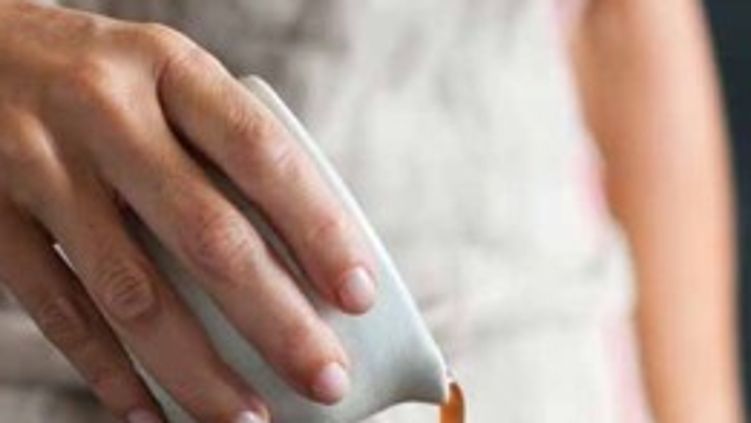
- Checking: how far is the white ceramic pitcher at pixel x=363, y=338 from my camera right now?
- approximately 1261 millimeters
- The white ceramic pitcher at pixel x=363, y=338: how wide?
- approximately 75 millimeters
